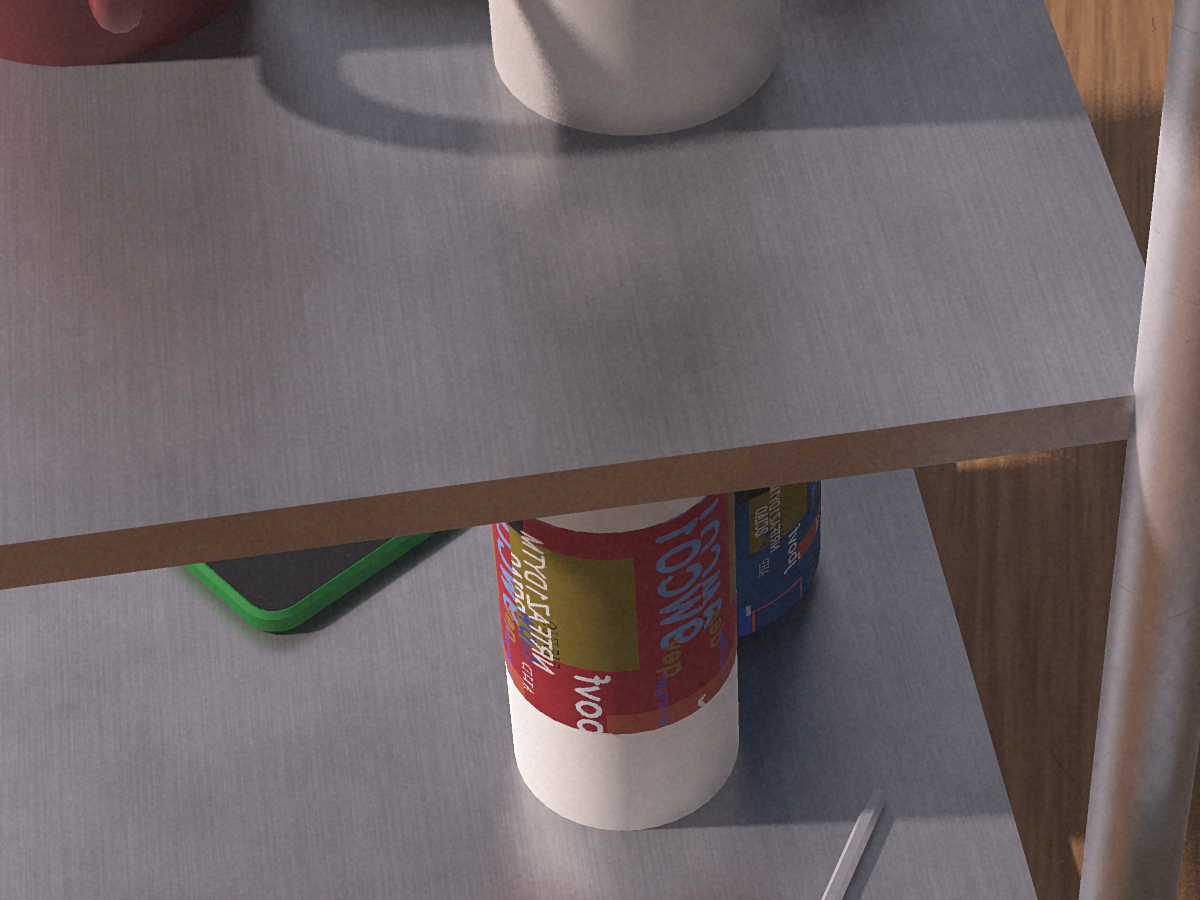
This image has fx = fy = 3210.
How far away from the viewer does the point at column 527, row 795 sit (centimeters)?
84.5 centimeters.
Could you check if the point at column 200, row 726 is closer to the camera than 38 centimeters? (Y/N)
N.
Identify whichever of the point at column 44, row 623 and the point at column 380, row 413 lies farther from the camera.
The point at column 44, row 623.
